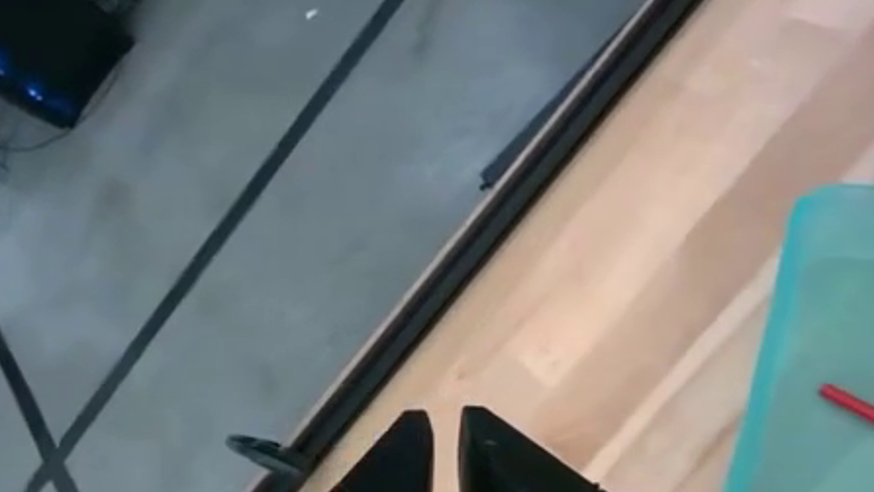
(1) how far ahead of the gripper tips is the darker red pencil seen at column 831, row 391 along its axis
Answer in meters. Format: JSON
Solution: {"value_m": 0.214}
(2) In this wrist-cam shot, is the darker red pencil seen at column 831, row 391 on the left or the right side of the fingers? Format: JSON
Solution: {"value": "right"}
